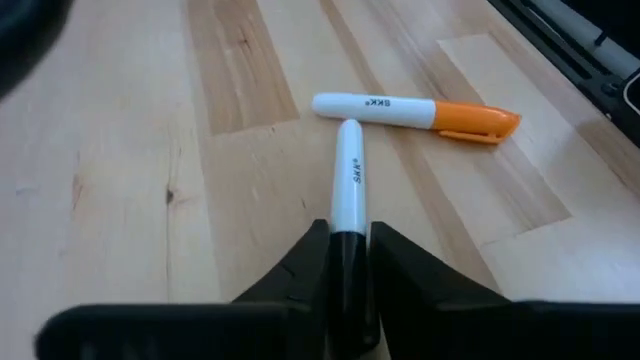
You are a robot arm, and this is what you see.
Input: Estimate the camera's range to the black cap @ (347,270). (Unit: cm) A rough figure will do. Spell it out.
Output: nine centimetres
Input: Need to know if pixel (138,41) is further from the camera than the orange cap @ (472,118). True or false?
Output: true
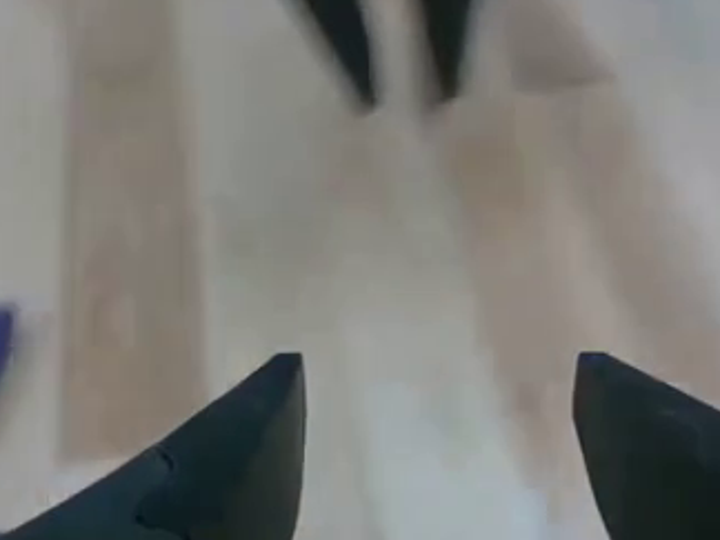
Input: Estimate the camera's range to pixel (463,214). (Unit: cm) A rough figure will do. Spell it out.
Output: twenty-six centimetres
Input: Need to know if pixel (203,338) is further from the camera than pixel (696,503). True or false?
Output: true
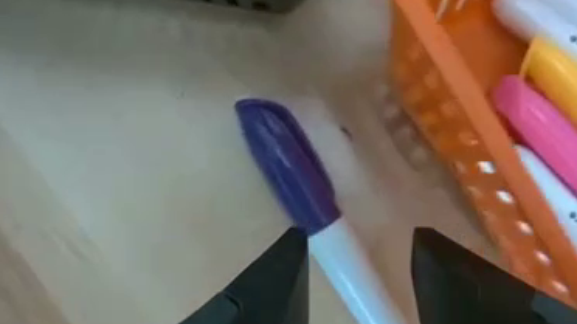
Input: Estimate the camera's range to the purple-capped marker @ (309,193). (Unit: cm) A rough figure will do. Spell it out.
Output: thirteen centimetres
